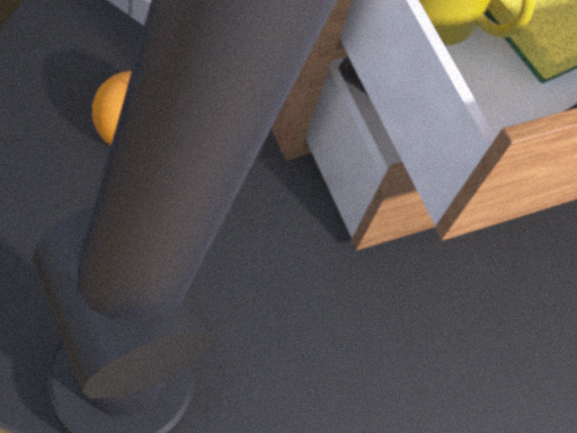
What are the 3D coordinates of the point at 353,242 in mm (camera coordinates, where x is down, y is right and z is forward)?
(25, 60, 818)

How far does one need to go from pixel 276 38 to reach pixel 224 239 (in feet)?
1.641

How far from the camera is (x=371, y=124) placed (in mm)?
885

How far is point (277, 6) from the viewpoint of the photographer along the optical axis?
1.015ft

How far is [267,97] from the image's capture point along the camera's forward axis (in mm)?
358

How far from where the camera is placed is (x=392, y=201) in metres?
0.742

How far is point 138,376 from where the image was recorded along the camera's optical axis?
558 millimetres

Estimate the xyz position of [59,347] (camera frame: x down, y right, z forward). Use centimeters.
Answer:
(10.5, -18.4, 70.7)

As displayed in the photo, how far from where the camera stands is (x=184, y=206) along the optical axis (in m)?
0.417

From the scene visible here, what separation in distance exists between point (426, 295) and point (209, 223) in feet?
1.393

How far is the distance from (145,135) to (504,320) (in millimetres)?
530

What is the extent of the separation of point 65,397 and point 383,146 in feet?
1.280

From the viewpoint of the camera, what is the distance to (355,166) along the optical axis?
77.2 centimetres

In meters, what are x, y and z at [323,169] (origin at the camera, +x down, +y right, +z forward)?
(-0.045, 0.034, 0.843)

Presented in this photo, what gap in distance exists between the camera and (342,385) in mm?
768

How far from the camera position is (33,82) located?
2.821ft
